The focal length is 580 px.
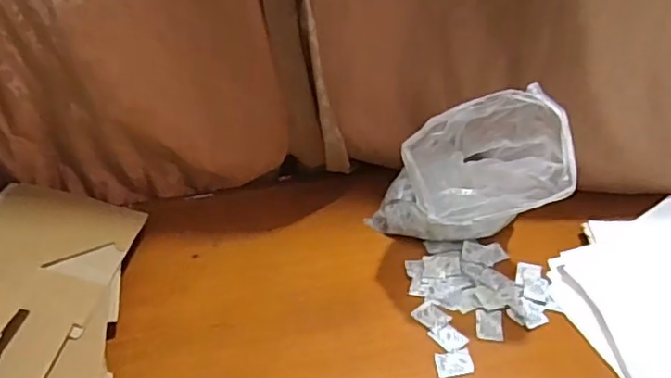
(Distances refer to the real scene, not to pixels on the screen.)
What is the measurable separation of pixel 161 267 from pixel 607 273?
1.806 ft

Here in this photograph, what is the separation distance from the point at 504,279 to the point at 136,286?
45.1 cm

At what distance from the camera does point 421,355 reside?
2.133 ft

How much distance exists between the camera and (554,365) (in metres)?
0.624

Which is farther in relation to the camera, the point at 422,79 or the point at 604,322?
the point at 422,79

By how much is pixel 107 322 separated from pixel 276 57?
0.359 metres

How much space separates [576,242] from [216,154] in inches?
18.97

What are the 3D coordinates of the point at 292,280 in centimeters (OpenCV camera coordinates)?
(-5.5, 11.6, 74.0)

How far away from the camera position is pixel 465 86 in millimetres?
731

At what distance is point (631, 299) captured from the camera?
0.671 metres

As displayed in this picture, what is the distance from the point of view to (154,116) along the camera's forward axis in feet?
2.334

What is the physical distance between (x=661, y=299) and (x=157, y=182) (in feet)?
2.194

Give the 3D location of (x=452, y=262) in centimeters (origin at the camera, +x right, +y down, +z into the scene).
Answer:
(14.6, 9.2, 73.0)

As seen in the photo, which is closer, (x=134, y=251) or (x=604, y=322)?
(x=604, y=322)

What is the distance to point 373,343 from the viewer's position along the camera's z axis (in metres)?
0.666

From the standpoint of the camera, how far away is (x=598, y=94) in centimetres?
67.3

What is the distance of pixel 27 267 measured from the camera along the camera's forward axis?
66.1cm

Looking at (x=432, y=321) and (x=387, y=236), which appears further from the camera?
(x=387, y=236)

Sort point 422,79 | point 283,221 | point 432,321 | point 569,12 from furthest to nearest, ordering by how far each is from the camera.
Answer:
point 283,221
point 422,79
point 432,321
point 569,12

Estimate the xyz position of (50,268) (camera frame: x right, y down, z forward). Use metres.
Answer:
(-0.329, 0.091, 0.674)

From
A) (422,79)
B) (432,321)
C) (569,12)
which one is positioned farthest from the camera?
(422,79)

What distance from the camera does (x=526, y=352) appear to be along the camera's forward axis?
64.2 centimetres

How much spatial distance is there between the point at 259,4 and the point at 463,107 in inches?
9.60
